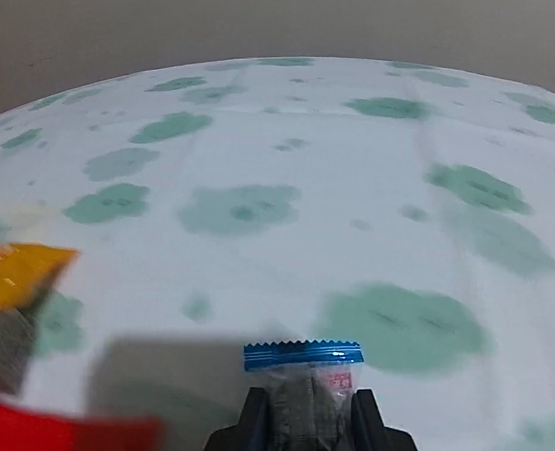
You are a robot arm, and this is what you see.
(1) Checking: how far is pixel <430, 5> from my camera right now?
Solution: about 33.0 inches
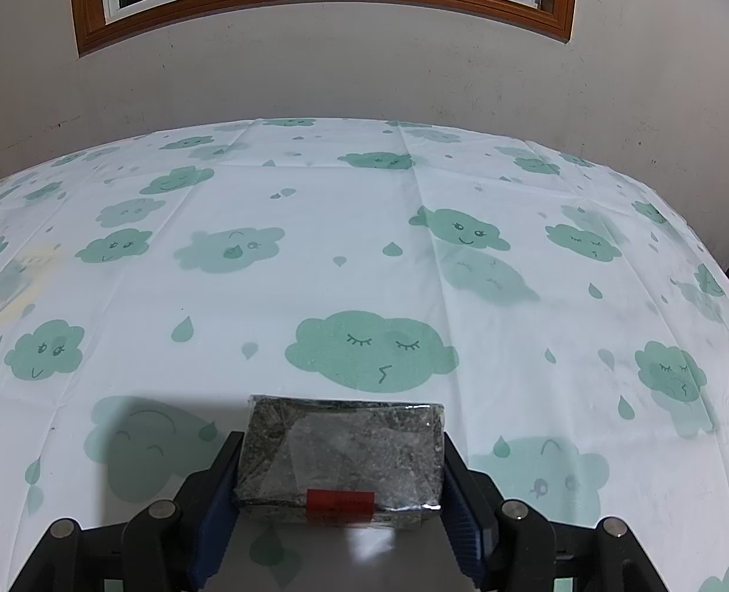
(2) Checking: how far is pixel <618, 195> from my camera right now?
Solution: about 13.4 inches
